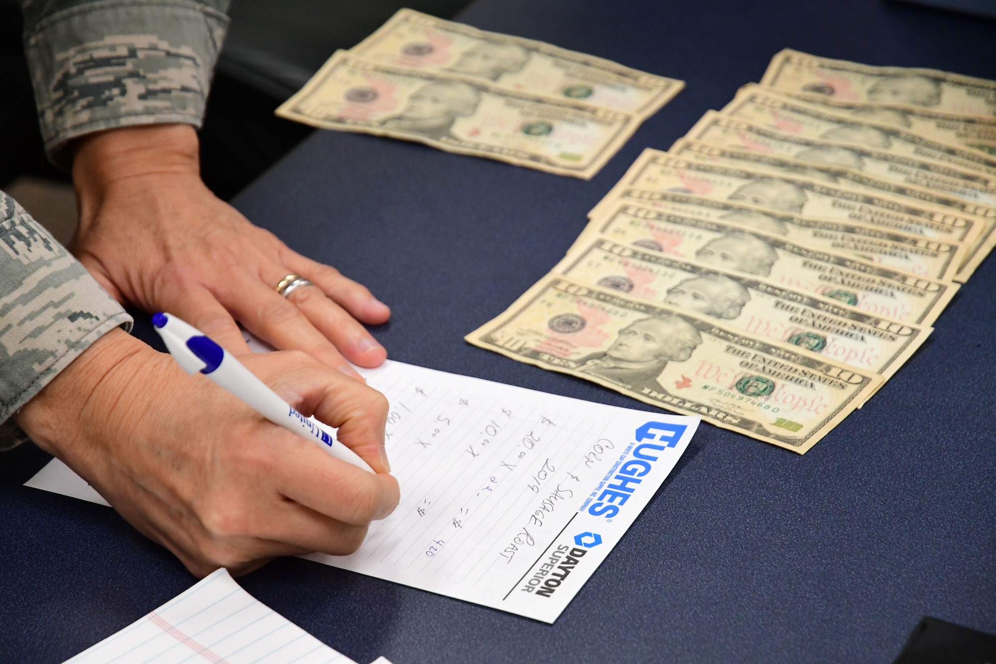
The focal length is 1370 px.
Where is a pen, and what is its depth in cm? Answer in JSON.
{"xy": [244, 384], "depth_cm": 42.9}
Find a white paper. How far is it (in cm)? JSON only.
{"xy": [501, 485], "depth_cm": 49.4}
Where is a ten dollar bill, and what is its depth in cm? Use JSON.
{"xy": [677, 363], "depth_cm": 54.6}
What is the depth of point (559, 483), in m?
0.491
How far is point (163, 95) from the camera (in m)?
0.639
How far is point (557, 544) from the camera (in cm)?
46.9
